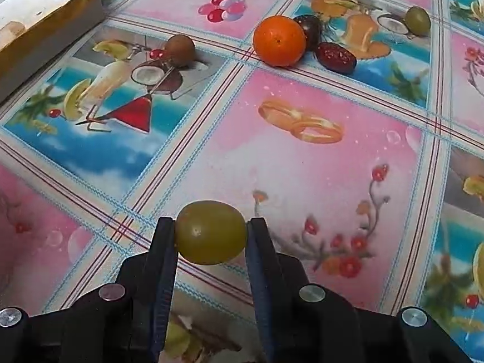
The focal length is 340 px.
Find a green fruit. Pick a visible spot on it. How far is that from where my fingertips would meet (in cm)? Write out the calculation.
Where the fingertips would meet: pixel (210, 233), depth ≈ 12.9 cm
Green fruit: pixel (211, 230), depth ≈ 11.1 cm
Forward = object depth − fingertip depth = 11.1 − 12.9 = -1.8 cm
Right of the fingertips ≈ 0.0 cm
Down from the fingertips ≈ -0.6 cm
Distance = √(forward² + right² + down²) = √((-1.8)² + 0.0² + (-0.6)²) = 1.9 cm
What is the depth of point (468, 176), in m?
0.169
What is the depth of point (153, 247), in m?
0.099
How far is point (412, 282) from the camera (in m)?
0.140
